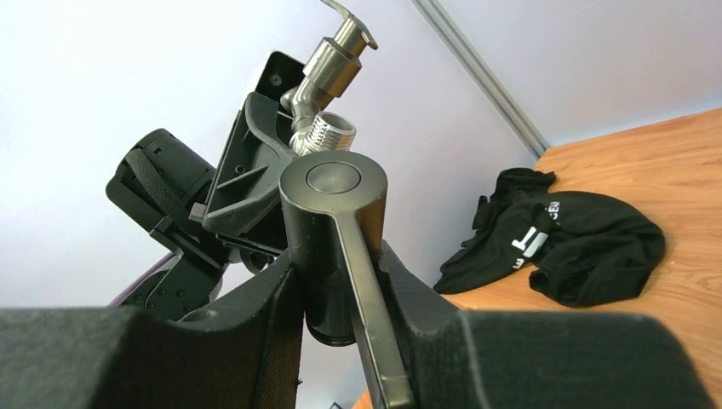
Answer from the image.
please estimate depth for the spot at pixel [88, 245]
55.3 cm
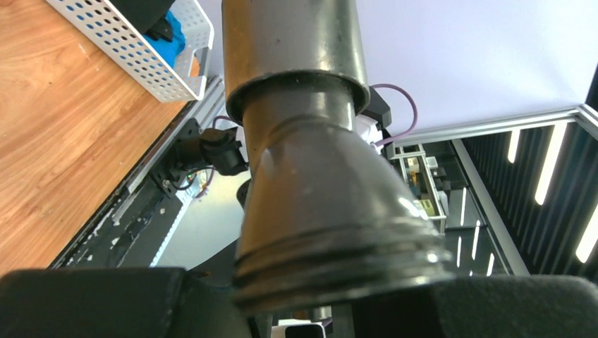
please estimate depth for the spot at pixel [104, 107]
46.4 cm
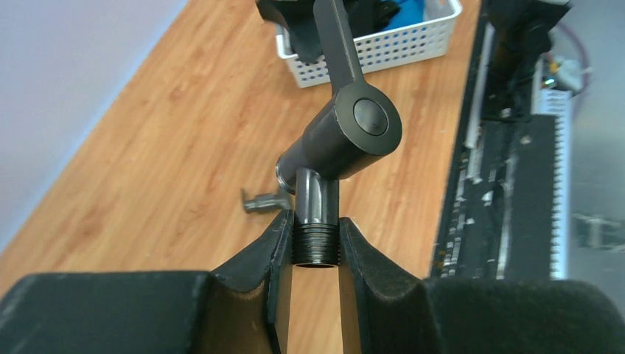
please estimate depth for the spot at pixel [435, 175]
45.9 cm
